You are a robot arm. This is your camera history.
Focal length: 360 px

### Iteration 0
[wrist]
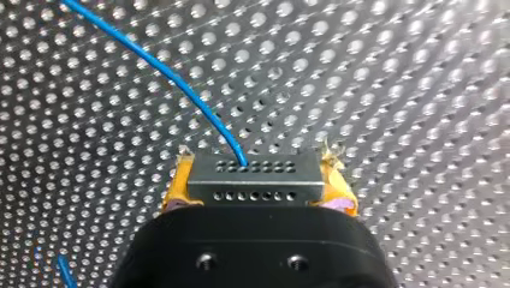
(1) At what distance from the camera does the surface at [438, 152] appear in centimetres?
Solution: 27.7
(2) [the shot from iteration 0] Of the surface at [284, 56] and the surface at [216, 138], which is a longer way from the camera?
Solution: surface at [216, 138]

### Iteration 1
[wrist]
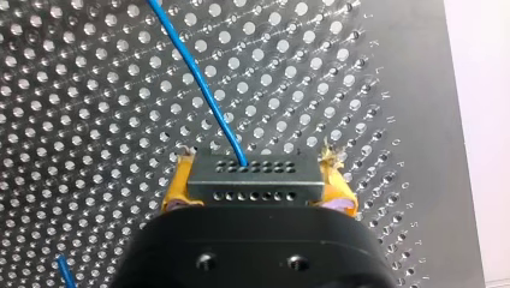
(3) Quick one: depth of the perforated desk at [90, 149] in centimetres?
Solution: 32.7
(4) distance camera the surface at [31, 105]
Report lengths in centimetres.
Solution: 31.7
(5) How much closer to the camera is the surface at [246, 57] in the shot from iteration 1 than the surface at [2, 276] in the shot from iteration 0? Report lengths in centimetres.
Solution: 18.4
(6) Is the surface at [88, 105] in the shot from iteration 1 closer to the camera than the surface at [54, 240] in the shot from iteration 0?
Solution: yes
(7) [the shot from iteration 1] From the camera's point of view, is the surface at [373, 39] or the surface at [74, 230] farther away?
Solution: surface at [74, 230]
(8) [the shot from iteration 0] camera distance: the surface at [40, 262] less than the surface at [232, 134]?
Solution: no
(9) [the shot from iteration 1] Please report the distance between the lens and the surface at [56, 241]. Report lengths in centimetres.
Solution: 37.5
